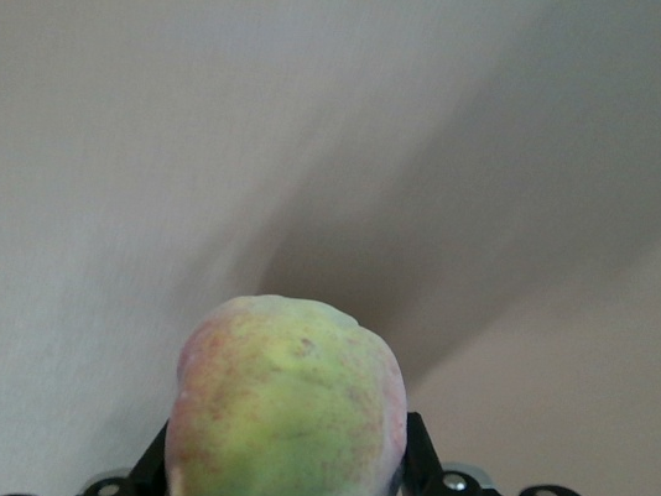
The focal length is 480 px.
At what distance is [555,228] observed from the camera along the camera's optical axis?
190mm

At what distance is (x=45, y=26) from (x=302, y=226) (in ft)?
0.37

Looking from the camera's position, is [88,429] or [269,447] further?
[88,429]

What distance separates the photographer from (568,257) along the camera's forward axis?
193 millimetres

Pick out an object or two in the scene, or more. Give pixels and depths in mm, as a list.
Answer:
- peach (286, 417): 116 mm

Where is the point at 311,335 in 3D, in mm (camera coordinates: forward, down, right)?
(127, 23, -5)

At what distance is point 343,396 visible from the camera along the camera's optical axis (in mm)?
121

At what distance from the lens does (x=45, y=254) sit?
181 mm

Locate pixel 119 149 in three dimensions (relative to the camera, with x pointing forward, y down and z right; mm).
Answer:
(175, -36, -77)

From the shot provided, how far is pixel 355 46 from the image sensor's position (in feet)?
0.56

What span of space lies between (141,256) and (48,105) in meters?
0.06

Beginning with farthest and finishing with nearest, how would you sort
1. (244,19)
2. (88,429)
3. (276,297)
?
(88,429) → (244,19) → (276,297)

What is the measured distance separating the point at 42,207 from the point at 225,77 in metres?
0.08

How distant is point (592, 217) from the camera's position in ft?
0.62

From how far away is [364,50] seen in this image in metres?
0.17

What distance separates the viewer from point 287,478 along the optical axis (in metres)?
0.11

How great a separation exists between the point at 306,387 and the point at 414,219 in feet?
0.30

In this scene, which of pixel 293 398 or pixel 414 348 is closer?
pixel 293 398
